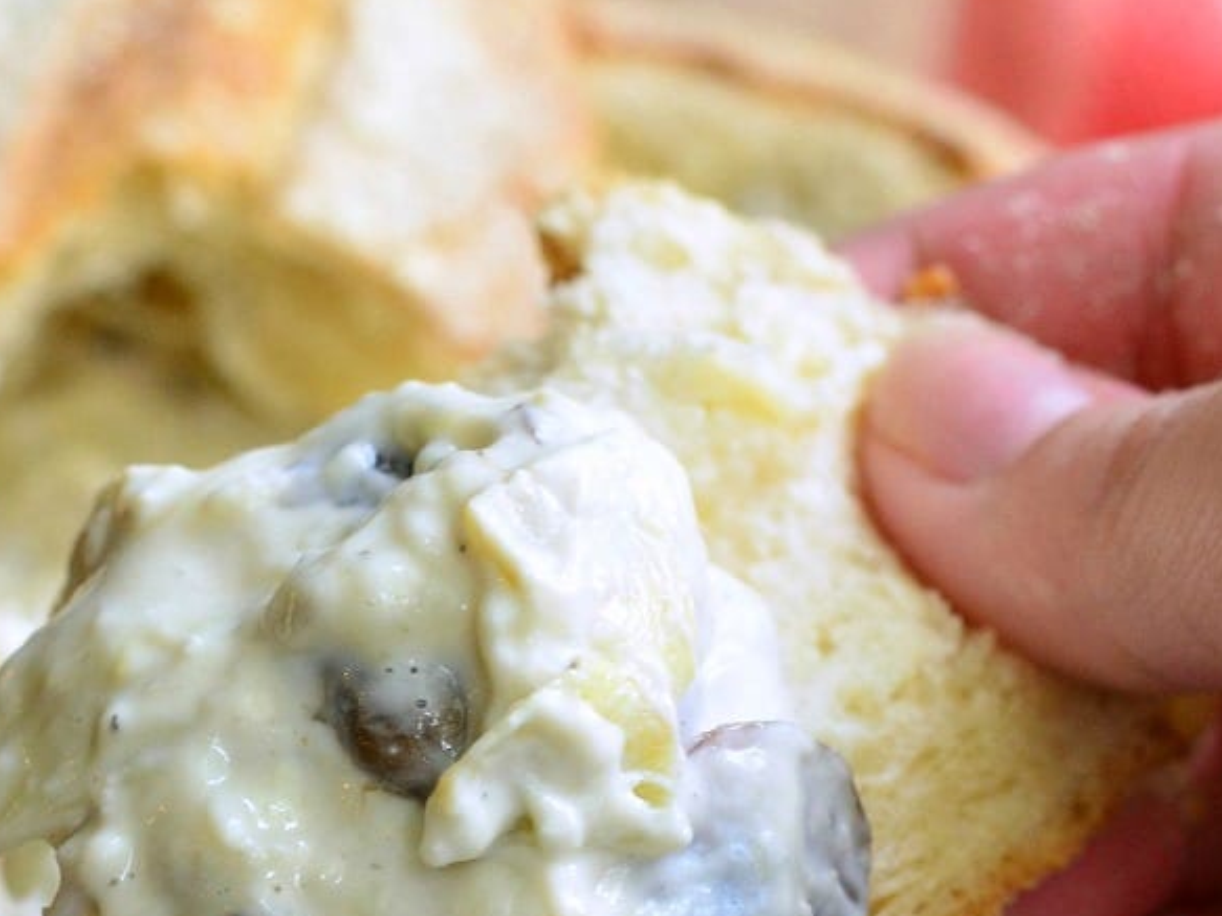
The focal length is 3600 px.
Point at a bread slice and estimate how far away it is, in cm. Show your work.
Location: (826, 564)
Opposite edges: (613, 189), (1032, 877)
Apparent size = sqrt((1032 - 613)^2 + (877 - 189)^2) = 806 px
Real size ≈ 5.0 cm
Depth = focal length * real size / apparent size = 3600 * 5.0 / 806 = 22.3 cm
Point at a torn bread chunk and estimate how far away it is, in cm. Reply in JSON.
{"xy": [541, 715], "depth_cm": 19.3}
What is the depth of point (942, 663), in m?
0.225
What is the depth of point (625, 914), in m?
0.195
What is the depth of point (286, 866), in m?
0.195
